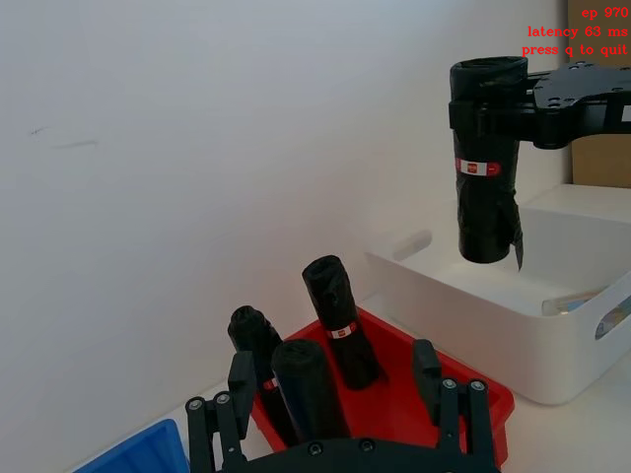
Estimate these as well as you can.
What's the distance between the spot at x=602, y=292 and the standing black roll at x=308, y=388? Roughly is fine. 249 millimetres
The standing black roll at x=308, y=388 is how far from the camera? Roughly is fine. 274 millimetres
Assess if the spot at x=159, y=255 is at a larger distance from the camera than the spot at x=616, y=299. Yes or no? Yes
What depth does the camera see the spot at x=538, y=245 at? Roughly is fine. 506 millimetres
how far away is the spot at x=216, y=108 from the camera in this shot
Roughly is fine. 470 millimetres
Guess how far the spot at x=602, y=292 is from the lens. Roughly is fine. 312 millimetres
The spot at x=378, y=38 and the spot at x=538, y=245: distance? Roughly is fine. 363 millimetres
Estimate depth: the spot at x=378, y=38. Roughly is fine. 557 millimetres
